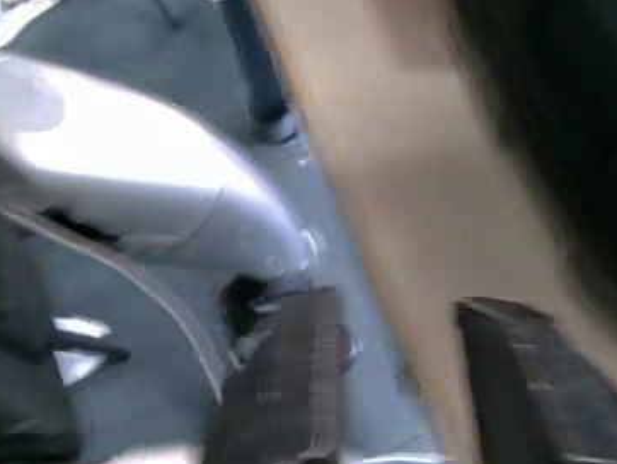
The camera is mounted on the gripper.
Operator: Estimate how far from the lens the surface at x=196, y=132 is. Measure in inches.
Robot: Approx. 18.5 inches.
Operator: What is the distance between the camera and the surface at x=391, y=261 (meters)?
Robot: Approx. 0.169 meters.
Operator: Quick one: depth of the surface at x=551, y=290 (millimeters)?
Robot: Approx. 160 millimeters.
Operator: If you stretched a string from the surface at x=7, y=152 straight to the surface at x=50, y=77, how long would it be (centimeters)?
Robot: Approx. 6.1 centimeters.
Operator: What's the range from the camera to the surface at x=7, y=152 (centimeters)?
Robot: Approx. 34.9 centimeters.
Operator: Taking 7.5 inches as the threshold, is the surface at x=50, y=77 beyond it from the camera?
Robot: Yep.
